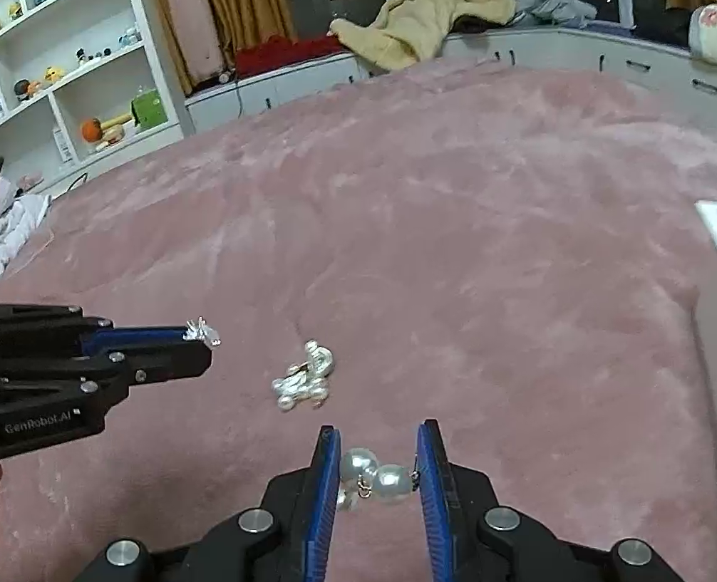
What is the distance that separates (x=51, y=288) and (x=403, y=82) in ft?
3.05

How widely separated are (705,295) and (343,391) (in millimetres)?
277

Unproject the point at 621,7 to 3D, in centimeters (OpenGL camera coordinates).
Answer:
(146.3, 168.1, -178.3)

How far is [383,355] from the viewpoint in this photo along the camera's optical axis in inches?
12.49

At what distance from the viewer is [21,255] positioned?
857 mm

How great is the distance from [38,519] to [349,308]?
1.103 feet

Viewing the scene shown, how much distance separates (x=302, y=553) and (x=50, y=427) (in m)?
0.11

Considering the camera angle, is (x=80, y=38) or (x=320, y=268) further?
(x=80, y=38)

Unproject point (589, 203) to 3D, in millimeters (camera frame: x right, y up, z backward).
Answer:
(241, 97, -411)

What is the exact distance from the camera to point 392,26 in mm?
1762

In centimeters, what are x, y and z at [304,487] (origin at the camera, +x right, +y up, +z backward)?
(-1.2, -4.3, -8.8)

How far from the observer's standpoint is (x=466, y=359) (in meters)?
0.30

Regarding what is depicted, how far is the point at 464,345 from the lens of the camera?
0.30 m

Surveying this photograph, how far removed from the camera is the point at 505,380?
0.892ft

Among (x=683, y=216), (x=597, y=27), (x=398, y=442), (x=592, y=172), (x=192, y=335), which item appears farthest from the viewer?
(x=597, y=27)

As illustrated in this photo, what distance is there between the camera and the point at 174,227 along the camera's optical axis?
0.55 metres

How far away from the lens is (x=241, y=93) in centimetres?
157.1

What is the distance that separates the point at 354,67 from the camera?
5.317ft

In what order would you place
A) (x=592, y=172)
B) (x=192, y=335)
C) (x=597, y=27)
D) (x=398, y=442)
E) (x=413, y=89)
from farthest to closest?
(x=597, y=27)
(x=413, y=89)
(x=592, y=172)
(x=398, y=442)
(x=192, y=335)

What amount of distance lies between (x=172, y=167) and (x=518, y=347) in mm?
924

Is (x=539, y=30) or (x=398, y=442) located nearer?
(x=398, y=442)

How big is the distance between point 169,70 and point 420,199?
1300 mm

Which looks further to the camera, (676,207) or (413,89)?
(413,89)
